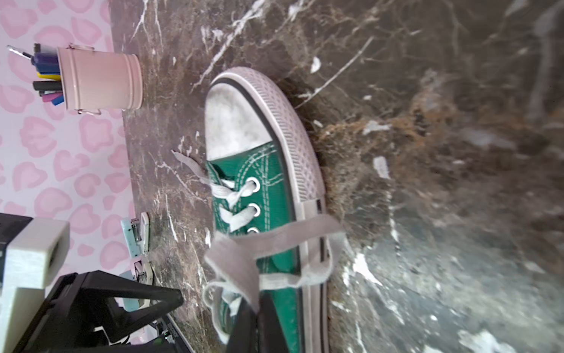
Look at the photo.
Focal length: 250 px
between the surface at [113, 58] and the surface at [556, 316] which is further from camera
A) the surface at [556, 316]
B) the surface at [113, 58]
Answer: B
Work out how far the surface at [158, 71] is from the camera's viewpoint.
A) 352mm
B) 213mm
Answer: A
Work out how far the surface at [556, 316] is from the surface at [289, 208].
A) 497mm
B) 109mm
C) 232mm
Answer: B
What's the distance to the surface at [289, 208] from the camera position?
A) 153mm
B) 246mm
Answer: A
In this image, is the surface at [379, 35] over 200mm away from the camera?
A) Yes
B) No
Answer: B
